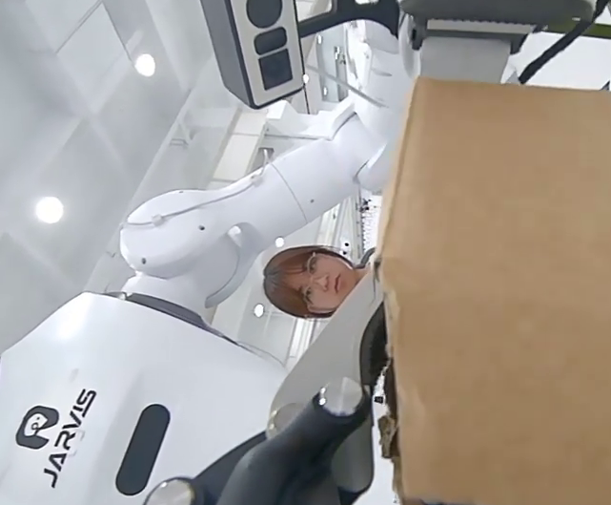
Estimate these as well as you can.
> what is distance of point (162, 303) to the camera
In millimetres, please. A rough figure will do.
505 mm
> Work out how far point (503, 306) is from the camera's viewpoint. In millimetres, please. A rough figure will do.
61 mm
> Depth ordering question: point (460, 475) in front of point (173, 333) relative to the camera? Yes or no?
Yes
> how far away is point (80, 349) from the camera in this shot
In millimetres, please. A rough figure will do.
428 mm
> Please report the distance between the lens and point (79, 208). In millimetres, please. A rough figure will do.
4808 mm
